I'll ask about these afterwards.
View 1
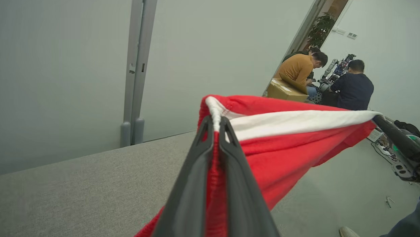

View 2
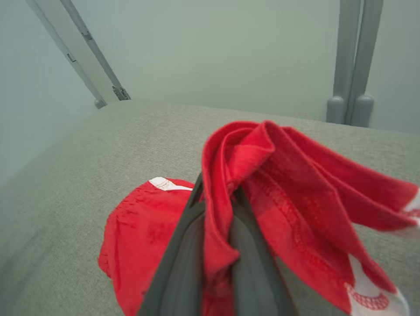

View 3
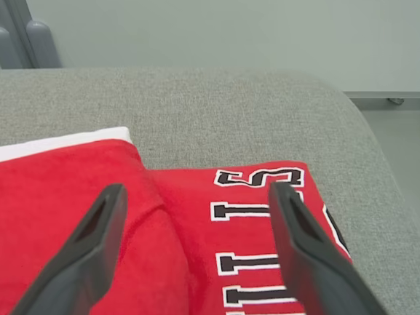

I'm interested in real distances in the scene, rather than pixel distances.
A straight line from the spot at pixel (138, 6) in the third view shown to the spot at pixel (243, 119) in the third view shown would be 34.2 centimeters long.
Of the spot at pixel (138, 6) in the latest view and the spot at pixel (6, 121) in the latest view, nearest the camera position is the spot at pixel (6, 121) in the latest view.
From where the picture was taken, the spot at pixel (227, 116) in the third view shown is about 29.2 centimeters away.
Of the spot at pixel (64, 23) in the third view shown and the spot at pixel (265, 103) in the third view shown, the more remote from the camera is the spot at pixel (64, 23) in the third view shown.
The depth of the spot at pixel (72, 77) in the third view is 28.9 centimeters.
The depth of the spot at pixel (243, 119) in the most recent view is 29.3 centimeters.
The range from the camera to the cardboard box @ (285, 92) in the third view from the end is 107.1 centimeters.
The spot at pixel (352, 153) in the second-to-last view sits 20.3 centimeters from the camera.
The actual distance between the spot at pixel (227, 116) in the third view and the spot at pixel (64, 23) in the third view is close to 39.4 centimeters.
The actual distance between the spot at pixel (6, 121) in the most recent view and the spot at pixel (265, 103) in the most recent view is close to 20.2 centimeters.
